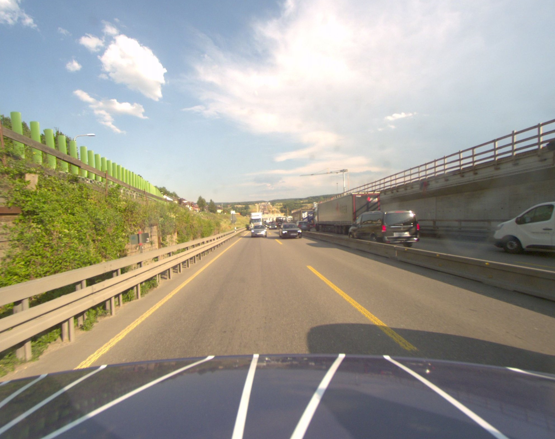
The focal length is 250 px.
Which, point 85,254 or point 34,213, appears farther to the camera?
point 85,254

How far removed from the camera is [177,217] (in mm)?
12104

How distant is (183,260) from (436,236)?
19.0 m

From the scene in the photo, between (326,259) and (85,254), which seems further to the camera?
(326,259)

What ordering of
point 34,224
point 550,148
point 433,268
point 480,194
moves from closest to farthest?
point 34,224
point 433,268
point 550,148
point 480,194

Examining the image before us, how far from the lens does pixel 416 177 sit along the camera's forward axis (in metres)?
25.1

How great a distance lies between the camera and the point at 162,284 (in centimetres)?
706

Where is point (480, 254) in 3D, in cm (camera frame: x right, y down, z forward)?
(837, 148, 1135)

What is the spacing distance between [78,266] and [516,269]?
20.3ft

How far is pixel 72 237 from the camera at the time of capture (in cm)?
450

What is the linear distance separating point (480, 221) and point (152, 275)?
20.4 metres

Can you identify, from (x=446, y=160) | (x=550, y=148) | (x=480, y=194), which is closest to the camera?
(x=550, y=148)

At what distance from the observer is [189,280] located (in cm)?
756

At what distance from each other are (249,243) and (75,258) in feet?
54.2

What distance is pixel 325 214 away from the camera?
34110 millimetres

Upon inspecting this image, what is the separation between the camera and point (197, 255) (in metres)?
10.1

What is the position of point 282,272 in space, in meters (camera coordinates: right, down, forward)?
(0.11, 1.77, 8.46)

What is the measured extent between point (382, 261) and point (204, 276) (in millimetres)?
6691

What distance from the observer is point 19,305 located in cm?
257

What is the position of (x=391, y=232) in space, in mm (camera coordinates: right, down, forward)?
(5213, 656, 12335)

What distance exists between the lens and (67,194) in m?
5.11

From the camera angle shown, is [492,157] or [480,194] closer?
[492,157]

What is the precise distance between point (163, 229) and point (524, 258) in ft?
35.2
